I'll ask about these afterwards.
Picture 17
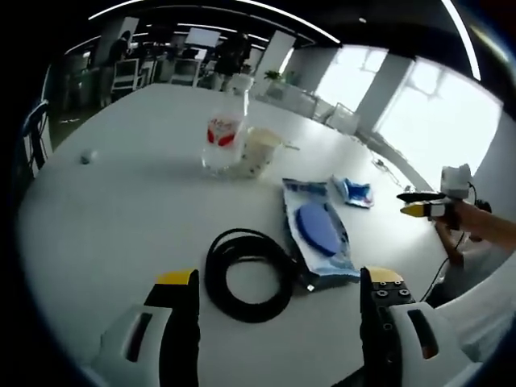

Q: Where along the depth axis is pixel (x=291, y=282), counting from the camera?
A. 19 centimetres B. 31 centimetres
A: A
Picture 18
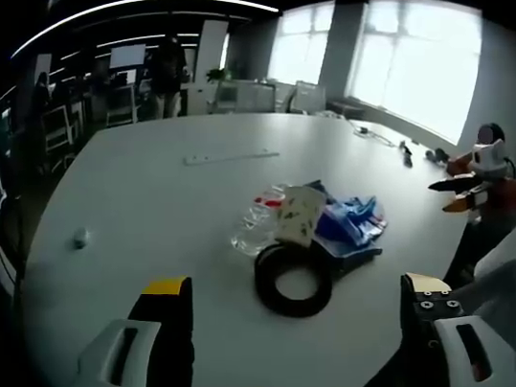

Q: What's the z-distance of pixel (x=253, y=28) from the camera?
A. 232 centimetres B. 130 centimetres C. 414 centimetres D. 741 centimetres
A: C
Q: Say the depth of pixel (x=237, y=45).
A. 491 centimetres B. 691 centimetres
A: A
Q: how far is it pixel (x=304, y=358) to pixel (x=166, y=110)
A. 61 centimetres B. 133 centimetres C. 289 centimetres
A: C
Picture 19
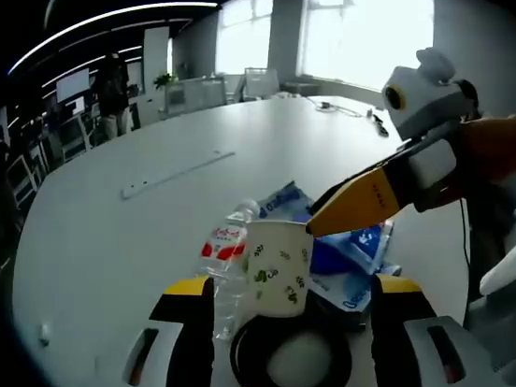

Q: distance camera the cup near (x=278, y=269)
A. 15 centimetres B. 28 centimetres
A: A
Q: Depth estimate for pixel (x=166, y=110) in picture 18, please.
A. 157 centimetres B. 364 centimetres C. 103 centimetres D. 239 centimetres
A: D
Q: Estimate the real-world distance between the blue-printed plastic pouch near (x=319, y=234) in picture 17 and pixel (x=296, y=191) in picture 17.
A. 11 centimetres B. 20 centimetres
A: A
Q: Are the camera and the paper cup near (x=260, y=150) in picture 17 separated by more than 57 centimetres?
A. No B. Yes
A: A
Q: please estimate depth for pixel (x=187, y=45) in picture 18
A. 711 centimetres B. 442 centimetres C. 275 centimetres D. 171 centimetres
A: B
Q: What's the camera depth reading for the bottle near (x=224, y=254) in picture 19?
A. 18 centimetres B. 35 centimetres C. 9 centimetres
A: A
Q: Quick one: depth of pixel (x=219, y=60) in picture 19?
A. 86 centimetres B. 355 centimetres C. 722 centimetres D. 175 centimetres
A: B
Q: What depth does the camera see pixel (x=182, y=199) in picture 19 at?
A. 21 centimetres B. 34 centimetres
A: B
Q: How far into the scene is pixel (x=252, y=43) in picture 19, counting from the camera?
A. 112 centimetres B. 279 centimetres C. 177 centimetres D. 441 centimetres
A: B
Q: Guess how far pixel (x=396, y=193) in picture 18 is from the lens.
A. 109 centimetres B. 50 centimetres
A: B
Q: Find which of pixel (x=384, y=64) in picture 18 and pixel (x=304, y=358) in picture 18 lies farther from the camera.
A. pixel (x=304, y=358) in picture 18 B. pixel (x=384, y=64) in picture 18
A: B
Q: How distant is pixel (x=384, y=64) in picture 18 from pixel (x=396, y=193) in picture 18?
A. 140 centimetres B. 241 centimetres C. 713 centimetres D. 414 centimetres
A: B
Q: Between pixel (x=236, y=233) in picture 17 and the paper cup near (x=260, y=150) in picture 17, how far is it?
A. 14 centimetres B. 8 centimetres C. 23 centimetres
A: A
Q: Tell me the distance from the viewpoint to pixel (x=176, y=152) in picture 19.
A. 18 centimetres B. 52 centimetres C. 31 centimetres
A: B
